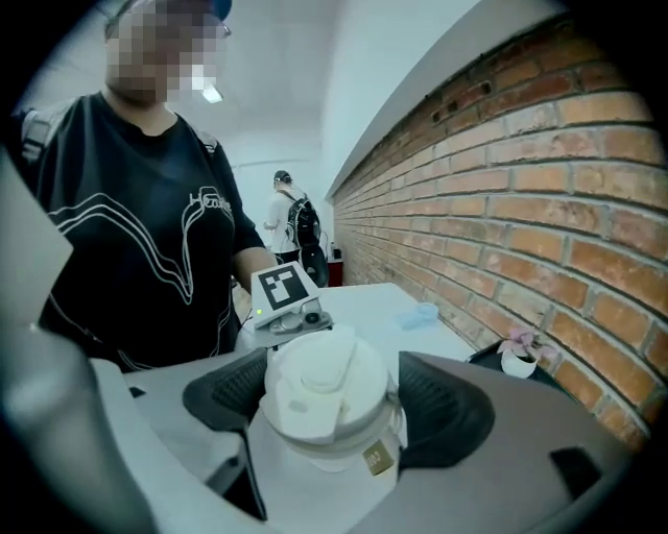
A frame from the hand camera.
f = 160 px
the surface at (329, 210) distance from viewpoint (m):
2.48
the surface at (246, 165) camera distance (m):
2.19
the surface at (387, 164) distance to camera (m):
0.66
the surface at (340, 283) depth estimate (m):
2.00
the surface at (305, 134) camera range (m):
2.18
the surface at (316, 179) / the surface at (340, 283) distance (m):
1.74
